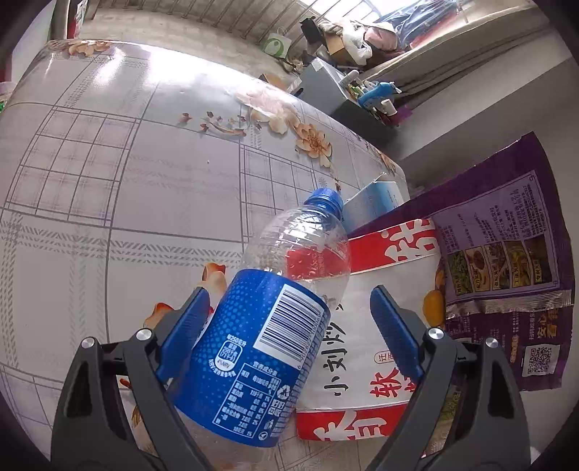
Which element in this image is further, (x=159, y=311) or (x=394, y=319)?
(x=159, y=311)

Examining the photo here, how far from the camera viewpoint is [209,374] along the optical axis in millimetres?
73

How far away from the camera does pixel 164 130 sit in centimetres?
15.4

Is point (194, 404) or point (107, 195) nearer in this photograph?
point (194, 404)

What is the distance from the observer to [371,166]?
390 mm

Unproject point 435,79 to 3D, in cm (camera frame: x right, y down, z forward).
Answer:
(91.5, -95.9, 94.5)

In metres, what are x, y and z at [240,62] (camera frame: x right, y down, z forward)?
(-0.362, -1.179, 1.203)

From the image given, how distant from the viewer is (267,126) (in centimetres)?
24.0

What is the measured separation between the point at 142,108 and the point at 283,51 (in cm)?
204.2

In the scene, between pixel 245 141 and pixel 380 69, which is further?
pixel 380 69

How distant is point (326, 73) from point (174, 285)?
3.533ft

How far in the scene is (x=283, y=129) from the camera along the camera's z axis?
10.11 inches

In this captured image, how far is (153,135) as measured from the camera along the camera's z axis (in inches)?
5.74

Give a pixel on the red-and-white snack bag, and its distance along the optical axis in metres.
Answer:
(362, 362), 0.136 metres

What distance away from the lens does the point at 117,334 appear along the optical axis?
88 millimetres

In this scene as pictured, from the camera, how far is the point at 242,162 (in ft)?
0.648

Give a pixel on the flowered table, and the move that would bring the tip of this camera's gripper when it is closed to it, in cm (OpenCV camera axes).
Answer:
[145, 163], offset (-11.0, -8.5, 0.5)

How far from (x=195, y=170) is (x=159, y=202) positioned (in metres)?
0.042

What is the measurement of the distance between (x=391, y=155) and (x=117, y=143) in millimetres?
1467
